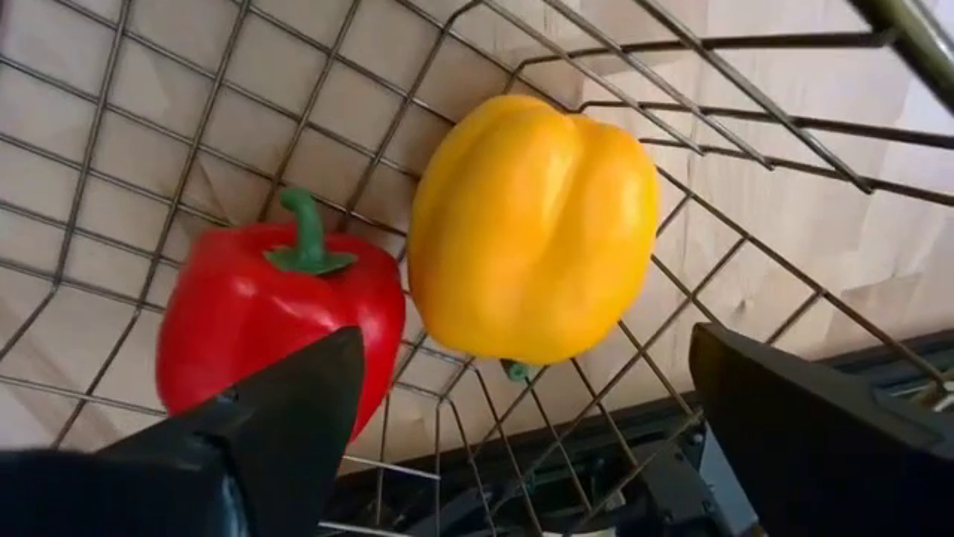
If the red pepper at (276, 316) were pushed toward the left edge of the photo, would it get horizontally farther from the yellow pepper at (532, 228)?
yes
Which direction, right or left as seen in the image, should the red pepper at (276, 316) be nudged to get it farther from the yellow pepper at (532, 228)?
left
